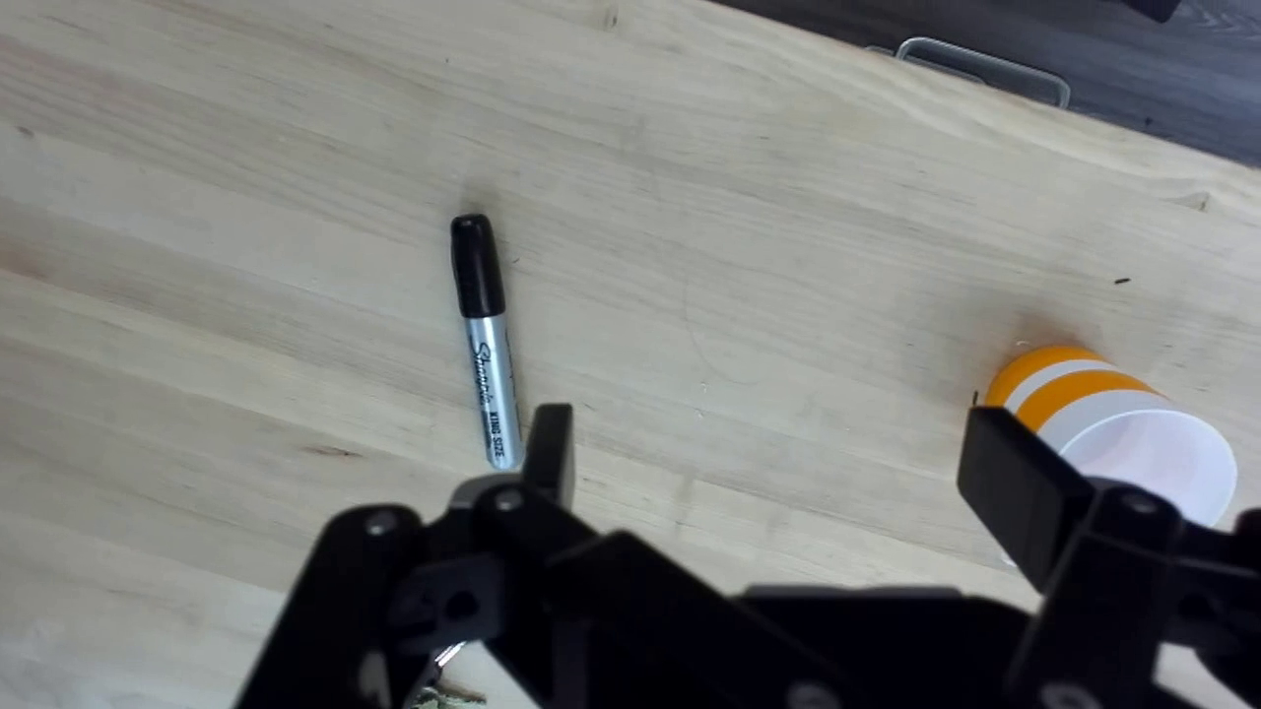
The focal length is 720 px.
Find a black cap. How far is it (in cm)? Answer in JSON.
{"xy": [475, 259], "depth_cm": 35.8}
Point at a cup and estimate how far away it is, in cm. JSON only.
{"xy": [1131, 441], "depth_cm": 29.5}
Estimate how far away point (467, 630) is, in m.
0.115
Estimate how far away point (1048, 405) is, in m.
0.320
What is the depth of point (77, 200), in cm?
39.0
